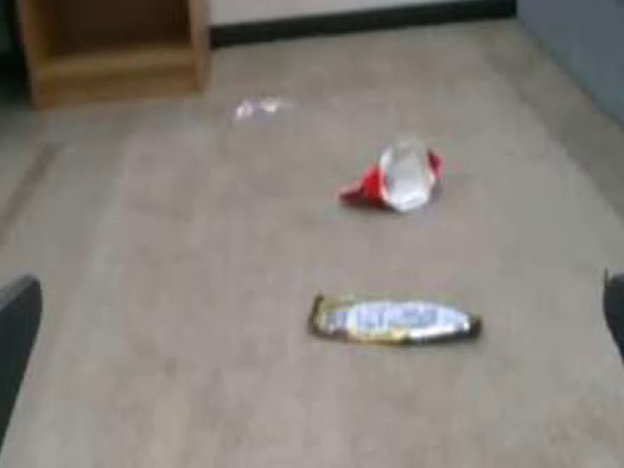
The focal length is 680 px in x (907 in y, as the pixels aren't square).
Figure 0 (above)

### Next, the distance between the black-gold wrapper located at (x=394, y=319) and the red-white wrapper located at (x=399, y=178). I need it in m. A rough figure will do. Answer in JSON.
{"value_m": 0.3}

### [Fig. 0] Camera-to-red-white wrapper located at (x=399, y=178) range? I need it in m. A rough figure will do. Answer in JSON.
{"value_m": 1.1}

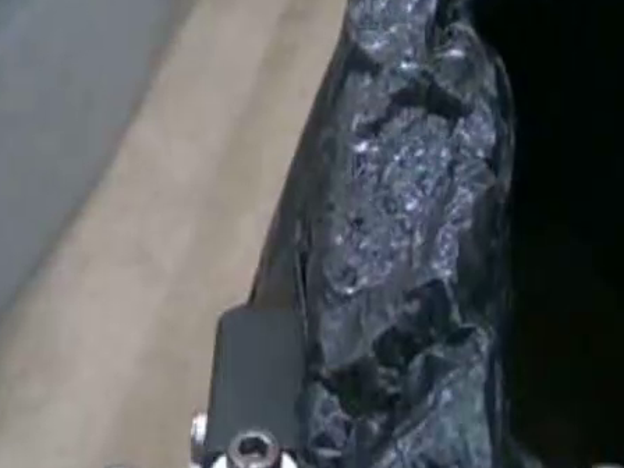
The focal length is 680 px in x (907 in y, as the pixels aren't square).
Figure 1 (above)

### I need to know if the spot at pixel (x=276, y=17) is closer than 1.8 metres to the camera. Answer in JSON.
{"value": true}

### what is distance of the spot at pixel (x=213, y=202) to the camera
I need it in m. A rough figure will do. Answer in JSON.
{"value_m": 0.7}

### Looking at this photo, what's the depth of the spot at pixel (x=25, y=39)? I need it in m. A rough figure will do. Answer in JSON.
{"value_m": 0.6}

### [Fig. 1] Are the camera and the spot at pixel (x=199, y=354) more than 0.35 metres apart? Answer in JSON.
{"value": true}

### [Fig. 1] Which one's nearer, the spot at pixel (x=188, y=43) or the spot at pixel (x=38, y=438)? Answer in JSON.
{"value": "spot at pixel (x=38, y=438)"}

